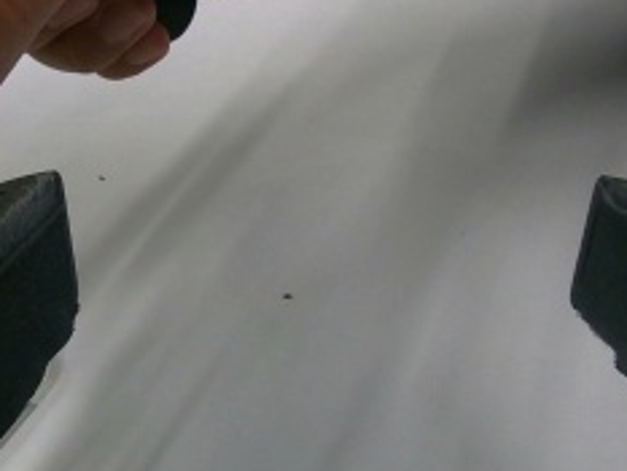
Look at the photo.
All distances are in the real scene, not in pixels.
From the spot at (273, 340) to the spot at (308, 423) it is 1.1 in.
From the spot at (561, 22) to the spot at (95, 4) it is 8.3 in.
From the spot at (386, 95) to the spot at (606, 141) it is 3.3 in.
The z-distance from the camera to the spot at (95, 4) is 5.2 in.
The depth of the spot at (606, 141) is 8.2 in.
